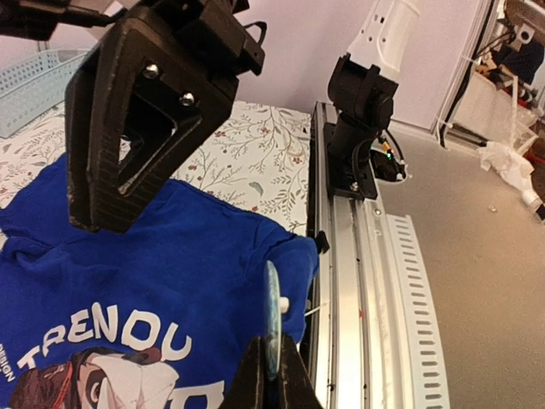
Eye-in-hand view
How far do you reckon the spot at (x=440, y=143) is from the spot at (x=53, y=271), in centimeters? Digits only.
70.1
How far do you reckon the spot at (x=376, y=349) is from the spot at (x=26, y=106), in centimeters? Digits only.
64.6
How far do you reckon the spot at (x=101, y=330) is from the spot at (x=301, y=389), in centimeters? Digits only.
19.4
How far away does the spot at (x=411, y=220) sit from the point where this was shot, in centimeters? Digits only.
35.2
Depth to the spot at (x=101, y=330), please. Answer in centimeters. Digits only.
18.6
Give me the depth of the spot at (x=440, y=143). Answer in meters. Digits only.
0.560
